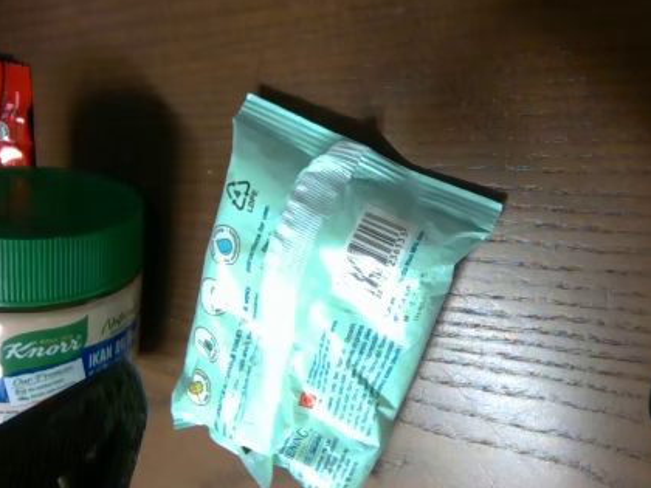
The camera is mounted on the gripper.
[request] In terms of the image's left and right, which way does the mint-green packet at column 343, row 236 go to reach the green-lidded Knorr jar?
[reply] Left
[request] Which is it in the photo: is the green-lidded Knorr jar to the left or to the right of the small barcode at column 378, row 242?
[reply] Left
